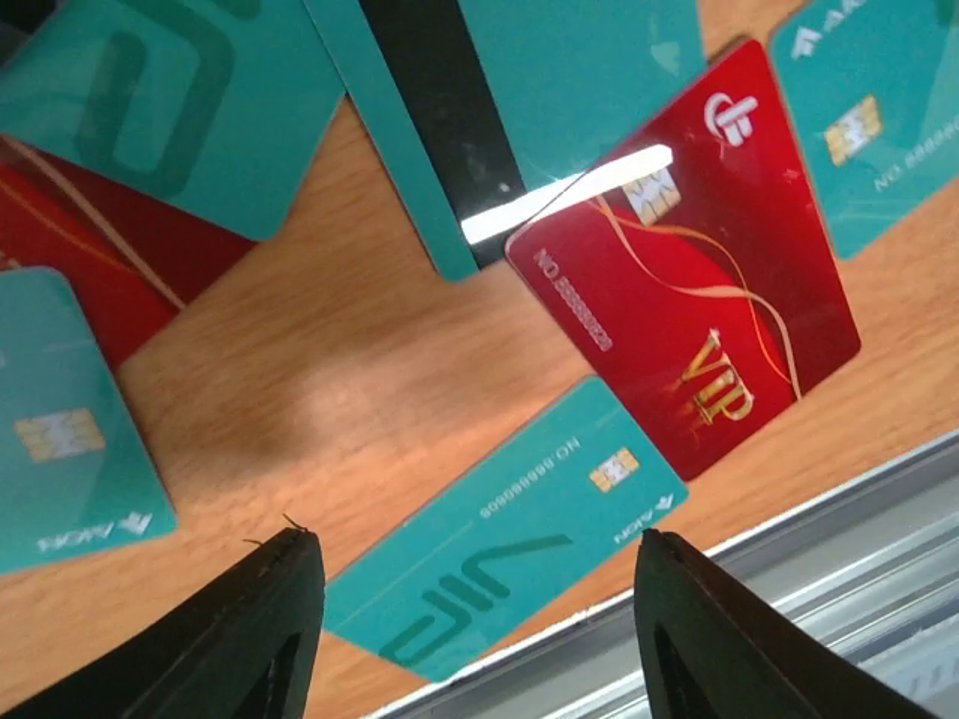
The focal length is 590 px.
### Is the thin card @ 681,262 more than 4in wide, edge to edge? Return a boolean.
False

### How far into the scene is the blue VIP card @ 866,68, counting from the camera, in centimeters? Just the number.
10.3

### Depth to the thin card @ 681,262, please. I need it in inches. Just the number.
4.4

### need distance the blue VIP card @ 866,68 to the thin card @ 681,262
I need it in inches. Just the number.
1.8

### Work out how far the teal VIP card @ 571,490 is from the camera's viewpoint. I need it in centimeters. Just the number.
13.6

